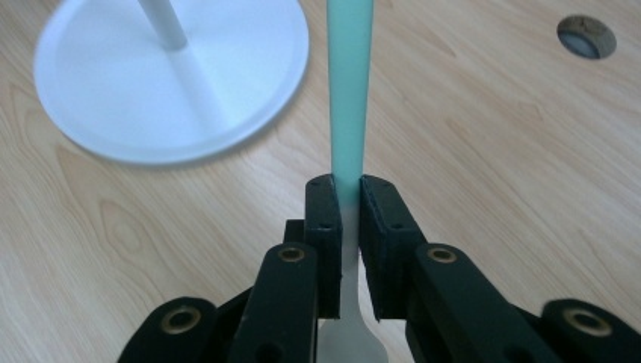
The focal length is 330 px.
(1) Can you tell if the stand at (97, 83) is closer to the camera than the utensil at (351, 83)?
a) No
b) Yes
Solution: a) No
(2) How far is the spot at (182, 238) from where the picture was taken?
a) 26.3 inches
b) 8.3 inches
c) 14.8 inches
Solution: b) 8.3 inches
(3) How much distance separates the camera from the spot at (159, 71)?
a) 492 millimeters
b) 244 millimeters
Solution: b) 244 millimeters
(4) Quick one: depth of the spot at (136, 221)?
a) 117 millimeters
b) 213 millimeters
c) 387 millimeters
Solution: b) 213 millimeters
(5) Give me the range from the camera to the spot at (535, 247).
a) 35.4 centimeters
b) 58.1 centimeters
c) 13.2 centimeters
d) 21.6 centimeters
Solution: d) 21.6 centimeters
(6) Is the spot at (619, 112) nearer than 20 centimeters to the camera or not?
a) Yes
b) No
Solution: b) No
